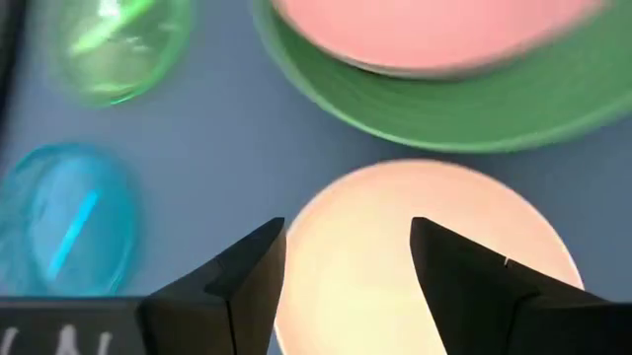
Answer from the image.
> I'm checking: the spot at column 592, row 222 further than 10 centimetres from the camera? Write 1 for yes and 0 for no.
1
